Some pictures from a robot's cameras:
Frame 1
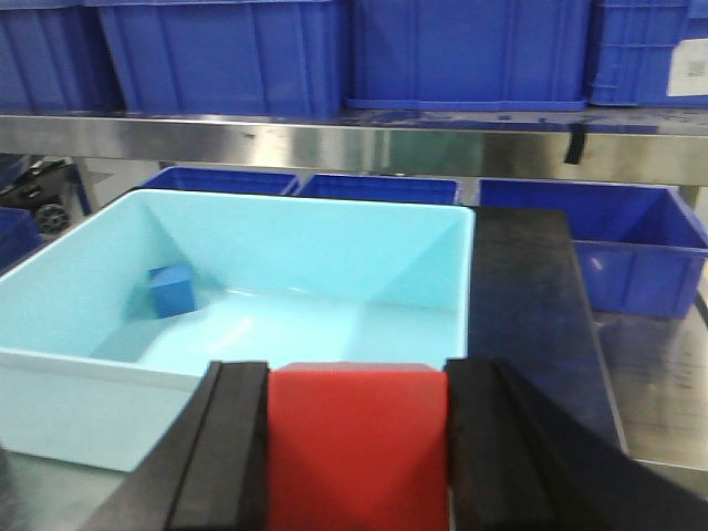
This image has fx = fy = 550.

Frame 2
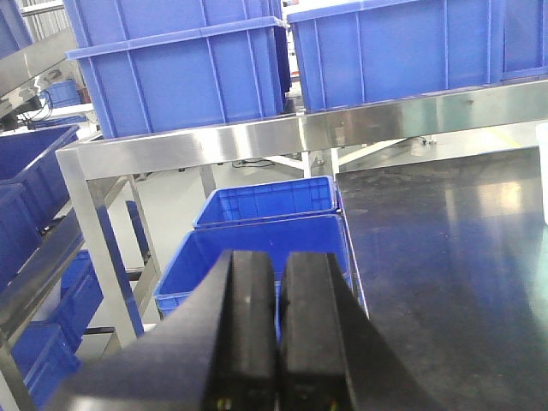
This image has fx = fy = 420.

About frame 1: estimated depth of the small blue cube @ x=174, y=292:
49.5 cm
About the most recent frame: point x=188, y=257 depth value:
107.1 cm
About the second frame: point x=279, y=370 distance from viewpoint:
8.0 cm
